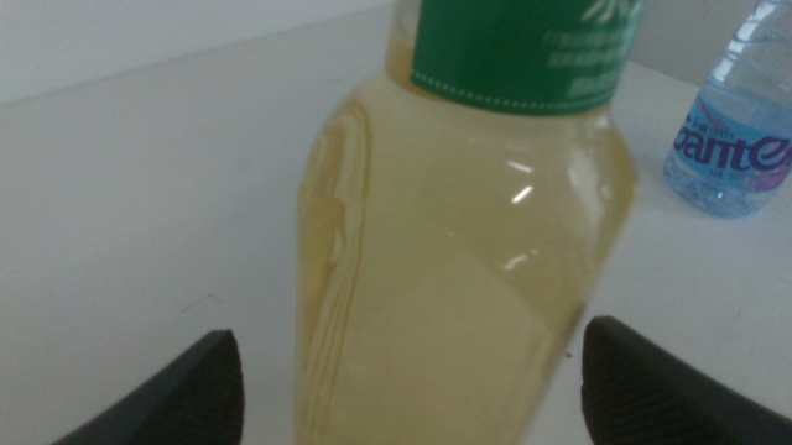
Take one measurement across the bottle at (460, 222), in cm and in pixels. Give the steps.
Physical size ≈ 19.1 cm
Edges: (298, 219), (621, 225)
Size in pixels = sqrt((621 - 298)^2 + (225 - 219)^2) = 323 px
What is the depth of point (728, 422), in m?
0.077
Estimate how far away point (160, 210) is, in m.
0.299
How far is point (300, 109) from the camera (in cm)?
41.8
